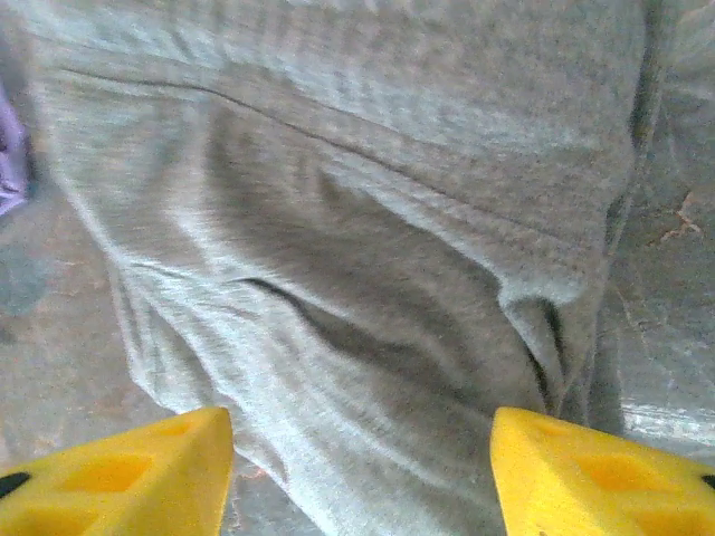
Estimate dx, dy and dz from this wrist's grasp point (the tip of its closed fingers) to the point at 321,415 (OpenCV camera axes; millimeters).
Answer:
(-12, 7, 28)

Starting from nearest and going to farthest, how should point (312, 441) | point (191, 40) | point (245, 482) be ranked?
point (191, 40), point (312, 441), point (245, 482)

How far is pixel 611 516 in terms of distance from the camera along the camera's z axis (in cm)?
5.4

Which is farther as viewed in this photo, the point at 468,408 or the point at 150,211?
the point at 150,211

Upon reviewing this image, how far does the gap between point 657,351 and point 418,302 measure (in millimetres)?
73

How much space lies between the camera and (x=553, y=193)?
3.37 inches

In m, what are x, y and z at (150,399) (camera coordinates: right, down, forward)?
(-0.147, 0.094, 0.301)

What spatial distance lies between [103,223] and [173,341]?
0.080 meters

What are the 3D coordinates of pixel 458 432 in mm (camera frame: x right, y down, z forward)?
(22, 39, 101)

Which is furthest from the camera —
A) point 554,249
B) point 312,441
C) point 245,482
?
point 245,482

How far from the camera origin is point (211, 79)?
113mm

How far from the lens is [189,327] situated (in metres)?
0.172

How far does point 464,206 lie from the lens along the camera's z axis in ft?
0.302

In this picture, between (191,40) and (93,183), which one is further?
(93,183)

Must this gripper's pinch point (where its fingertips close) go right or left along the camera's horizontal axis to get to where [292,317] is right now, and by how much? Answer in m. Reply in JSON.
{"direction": "left", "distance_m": 0.020}

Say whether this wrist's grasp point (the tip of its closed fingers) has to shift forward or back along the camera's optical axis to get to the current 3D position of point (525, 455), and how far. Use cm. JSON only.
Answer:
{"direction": "back", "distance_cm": 1.8}

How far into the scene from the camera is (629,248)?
118 mm

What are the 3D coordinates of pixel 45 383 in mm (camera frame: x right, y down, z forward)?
(-306, 115, 417)

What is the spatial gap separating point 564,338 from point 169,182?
113 mm

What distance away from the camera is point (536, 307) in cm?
9.3

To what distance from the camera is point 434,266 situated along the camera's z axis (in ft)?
0.336

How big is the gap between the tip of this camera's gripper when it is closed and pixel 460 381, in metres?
0.026

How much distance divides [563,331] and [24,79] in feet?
1.151

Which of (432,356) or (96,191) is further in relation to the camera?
(96,191)

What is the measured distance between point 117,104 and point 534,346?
5.07 inches

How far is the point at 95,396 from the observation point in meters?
0.356
